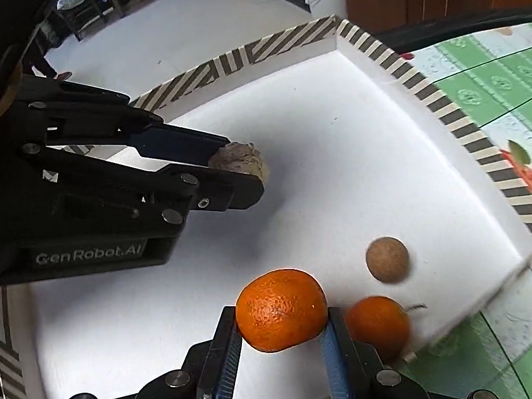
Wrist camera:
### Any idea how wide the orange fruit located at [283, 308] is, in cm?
3.2

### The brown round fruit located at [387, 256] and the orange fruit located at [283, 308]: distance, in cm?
7.0

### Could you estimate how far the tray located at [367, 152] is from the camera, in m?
0.197

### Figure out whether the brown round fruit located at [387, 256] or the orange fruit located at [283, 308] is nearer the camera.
orange fruit

